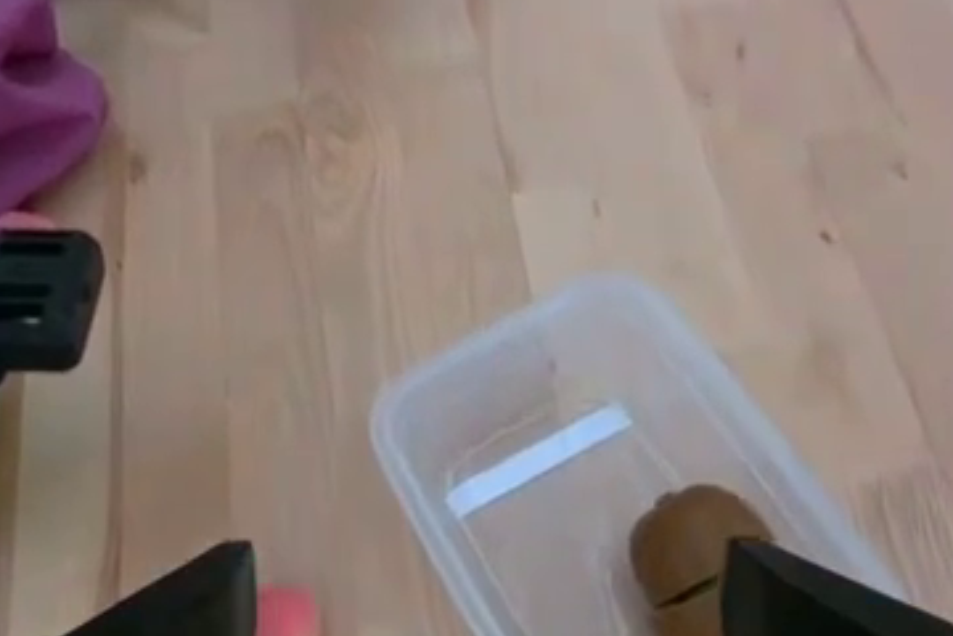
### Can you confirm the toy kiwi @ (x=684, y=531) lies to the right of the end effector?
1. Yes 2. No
1. Yes

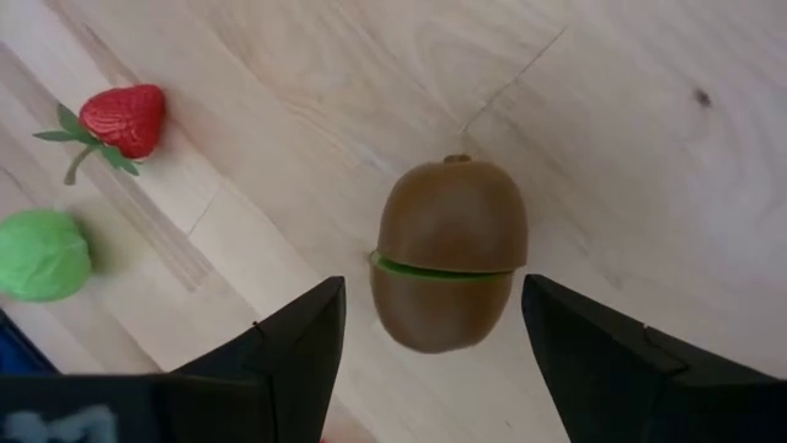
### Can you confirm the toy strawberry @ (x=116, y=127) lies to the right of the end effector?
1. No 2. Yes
1. No

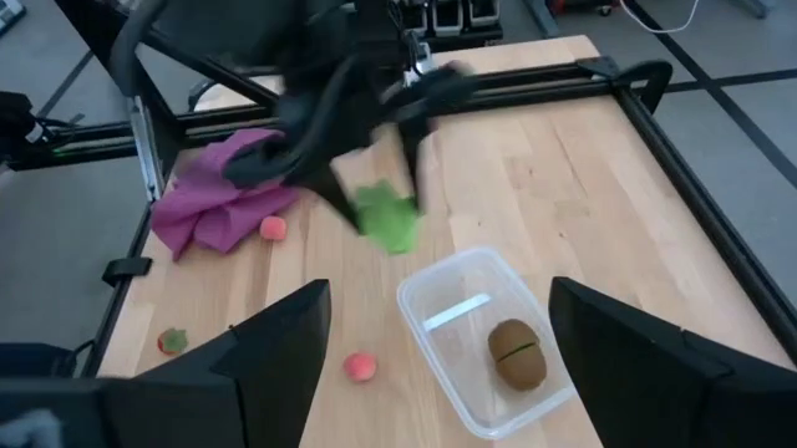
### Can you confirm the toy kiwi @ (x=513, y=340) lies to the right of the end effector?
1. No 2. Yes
2. Yes

